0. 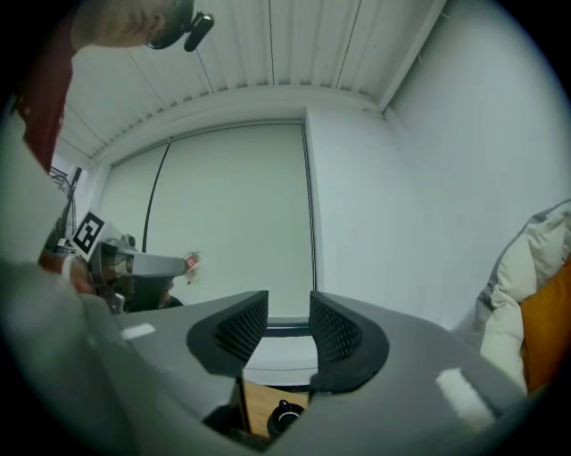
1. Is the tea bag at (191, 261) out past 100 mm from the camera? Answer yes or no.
yes
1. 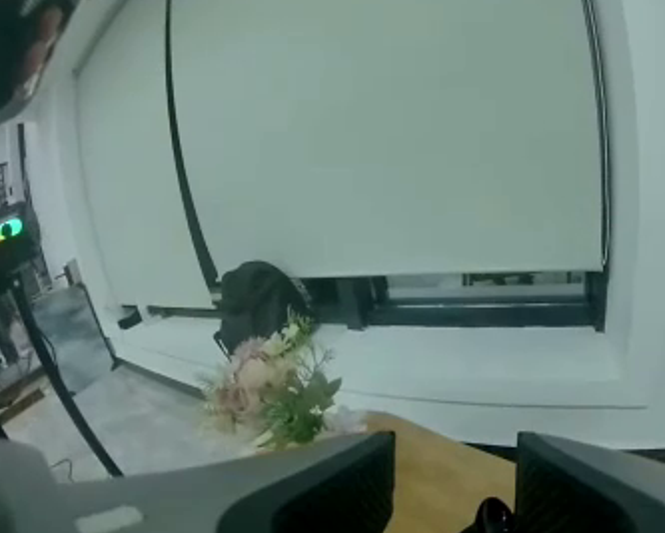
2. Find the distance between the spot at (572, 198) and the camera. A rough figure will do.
I'd say 606 mm.
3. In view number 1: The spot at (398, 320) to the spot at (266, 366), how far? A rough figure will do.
About 828 mm.
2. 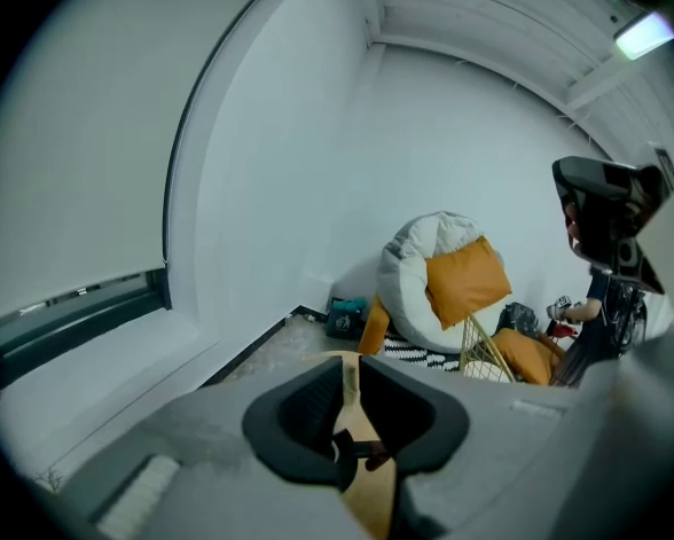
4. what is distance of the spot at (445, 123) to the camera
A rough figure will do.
Looks like 983 mm.
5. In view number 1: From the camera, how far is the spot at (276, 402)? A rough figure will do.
Roughly 383 mm.
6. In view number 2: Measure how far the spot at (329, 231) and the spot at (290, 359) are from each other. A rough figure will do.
The distance is about 1011 mm.
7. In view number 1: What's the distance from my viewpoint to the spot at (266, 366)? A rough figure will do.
It's 392 mm away.
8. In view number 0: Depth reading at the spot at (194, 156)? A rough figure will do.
That's 1249 mm.
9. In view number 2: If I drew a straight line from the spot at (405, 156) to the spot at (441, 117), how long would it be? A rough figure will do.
Close to 499 mm.
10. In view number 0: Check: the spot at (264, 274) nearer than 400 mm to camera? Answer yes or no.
no
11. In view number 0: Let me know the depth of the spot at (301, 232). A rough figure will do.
Looks like 1072 mm.
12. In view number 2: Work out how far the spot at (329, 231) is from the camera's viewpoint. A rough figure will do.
About 1415 mm from the camera.
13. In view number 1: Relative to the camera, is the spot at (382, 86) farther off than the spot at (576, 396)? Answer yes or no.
yes
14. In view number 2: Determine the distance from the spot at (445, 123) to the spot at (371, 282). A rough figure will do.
Roughly 1499 mm in a straight line.
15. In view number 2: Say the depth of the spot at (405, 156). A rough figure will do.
The camera is 1149 mm from the spot at (405, 156).
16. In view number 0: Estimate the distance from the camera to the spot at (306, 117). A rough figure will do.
1192 mm or so.
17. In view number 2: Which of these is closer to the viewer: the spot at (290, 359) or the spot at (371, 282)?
The spot at (290, 359).
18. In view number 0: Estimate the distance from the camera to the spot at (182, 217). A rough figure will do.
The depth is 1089 mm.
